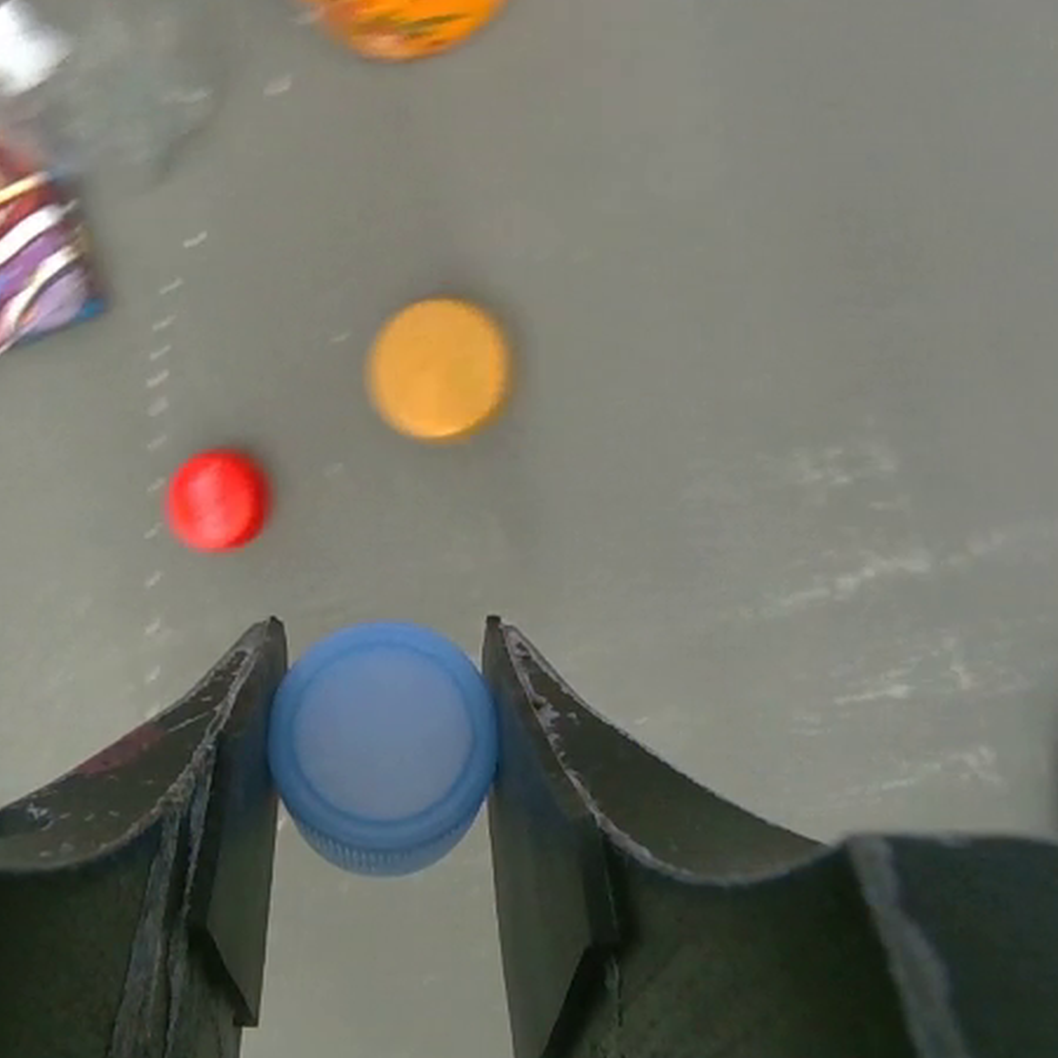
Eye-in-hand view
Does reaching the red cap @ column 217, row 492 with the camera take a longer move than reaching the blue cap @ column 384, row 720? Yes
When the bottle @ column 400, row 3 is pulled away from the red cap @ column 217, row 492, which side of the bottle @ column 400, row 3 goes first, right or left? Right
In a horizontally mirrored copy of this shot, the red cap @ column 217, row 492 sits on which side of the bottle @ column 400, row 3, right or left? Right
